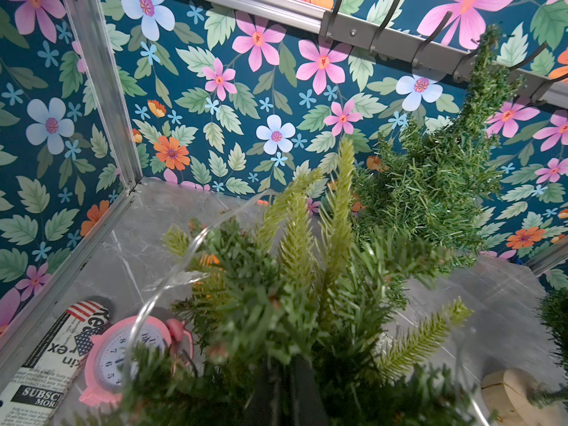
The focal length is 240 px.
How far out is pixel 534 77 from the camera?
1.304ft

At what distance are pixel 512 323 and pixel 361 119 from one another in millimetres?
584

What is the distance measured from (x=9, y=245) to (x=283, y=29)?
0.548 meters

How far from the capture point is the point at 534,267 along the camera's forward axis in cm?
70.4

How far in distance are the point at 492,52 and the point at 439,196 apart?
0.145 meters

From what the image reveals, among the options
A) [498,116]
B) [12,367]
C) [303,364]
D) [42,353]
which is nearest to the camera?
[303,364]

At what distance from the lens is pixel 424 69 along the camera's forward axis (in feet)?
1.397

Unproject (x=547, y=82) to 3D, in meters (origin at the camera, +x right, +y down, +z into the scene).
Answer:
(0.446, -0.207, 0.394)

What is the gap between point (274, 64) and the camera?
446 mm

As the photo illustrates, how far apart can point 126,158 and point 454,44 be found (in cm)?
70.3

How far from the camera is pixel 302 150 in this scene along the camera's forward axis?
0.554 metres

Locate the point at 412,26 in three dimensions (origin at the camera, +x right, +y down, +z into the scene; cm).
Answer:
(21.0, -28.6, 38.6)

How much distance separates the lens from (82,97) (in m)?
0.464

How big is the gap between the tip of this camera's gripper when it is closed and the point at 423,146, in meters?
0.337

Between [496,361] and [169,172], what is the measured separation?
847 millimetres

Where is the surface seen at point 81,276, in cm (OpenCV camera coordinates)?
(-35.9, 10.5, 43.1)

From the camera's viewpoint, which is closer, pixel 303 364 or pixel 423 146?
pixel 303 364

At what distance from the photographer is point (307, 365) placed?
7.5 cm

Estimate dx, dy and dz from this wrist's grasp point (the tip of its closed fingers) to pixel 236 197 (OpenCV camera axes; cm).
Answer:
(-13.0, -8.9, 55.2)

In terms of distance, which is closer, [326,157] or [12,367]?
[12,367]

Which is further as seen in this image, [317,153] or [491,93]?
[317,153]

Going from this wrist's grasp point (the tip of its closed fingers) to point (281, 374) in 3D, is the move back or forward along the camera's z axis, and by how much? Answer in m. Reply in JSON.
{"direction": "back", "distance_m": 0.024}

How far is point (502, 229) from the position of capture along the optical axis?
25.74 inches

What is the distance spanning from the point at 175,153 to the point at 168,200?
0.106 metres

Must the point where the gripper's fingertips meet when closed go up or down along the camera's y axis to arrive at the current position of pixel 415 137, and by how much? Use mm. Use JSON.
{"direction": "up", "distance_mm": 147}

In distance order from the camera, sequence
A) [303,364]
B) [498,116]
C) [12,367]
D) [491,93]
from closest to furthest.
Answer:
[303,364]
[491,93]
[12,367]
[498,116]

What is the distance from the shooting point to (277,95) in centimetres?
48.2
